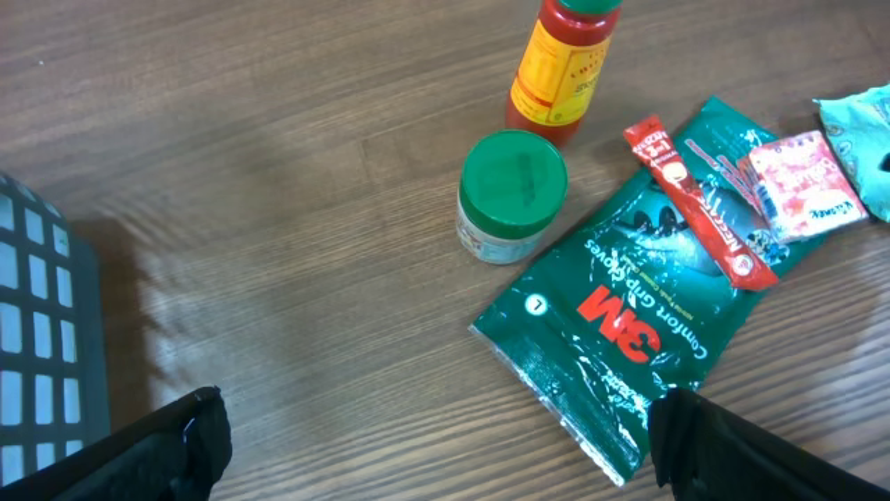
Does a rightward nudge carry the green pouch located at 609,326 away from the centre or toward the centre of the image?
Away from the centre.

If a curtain were drawn across the photo starting from the left edge, would the green pouch be hidden before the centre is?
No.

Were the photo printed and hung upside down on a wall, which of the green lid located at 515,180 or the bottle located at 558,75 would be seen nearer the ceiling?
The green lid.

